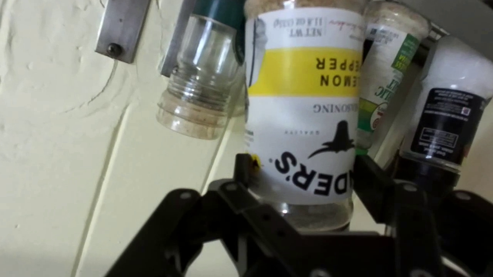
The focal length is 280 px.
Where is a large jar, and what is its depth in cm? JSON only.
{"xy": [305, 33], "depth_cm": 13.0}
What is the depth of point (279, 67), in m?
0.135
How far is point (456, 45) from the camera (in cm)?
20.6
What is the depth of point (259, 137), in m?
0.145
